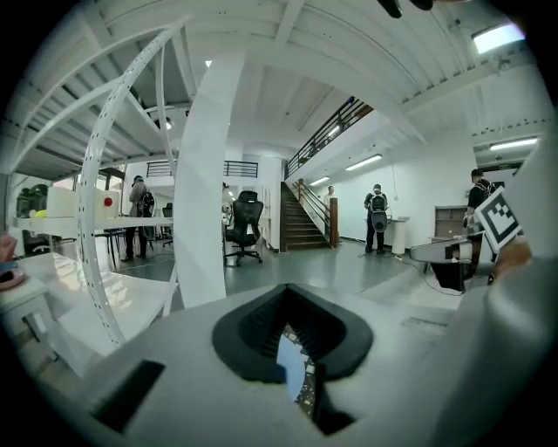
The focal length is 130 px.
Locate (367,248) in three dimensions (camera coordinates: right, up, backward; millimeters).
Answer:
(1932, -617, -2711)

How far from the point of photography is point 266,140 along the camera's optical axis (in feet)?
20.346

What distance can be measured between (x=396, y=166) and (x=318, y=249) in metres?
2.866

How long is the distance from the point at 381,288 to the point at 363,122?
2.890 meters

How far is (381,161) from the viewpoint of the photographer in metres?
2.919

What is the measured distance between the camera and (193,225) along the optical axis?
0.586m

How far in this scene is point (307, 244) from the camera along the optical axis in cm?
307.7

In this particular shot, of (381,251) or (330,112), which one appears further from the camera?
(330,112)

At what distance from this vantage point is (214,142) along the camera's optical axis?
616mm

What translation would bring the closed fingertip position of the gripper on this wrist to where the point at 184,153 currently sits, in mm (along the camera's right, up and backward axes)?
(-522, 409, -435)

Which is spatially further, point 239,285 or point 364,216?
point 364,216

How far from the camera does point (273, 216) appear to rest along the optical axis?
9.561 feet

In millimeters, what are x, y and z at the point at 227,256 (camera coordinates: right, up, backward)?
(-943, -590, -2109)

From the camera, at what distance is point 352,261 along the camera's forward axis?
2186mm

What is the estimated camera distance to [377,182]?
3116 mm

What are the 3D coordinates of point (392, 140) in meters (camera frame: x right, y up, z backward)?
(2.551, 1.885, -2.262)

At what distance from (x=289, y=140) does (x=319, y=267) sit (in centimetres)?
658.0

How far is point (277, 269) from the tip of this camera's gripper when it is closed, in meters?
1.884

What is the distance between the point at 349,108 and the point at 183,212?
3.968 metres

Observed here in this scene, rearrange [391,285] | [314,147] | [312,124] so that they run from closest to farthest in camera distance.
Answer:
[391,285] → [314,147] → [312,124]

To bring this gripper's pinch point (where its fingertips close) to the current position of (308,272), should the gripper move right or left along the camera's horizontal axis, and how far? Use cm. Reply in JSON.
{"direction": "right", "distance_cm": 34.2}

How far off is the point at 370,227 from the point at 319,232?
4.335 feet

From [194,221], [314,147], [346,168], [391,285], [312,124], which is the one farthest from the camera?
[312,124]

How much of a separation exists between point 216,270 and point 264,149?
23.120 feet

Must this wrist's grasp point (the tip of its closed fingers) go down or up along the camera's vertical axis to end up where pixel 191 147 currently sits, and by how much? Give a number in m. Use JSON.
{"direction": "up", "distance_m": 0.446}

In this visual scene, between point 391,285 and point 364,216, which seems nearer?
point 391,285

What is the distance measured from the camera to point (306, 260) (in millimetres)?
2276
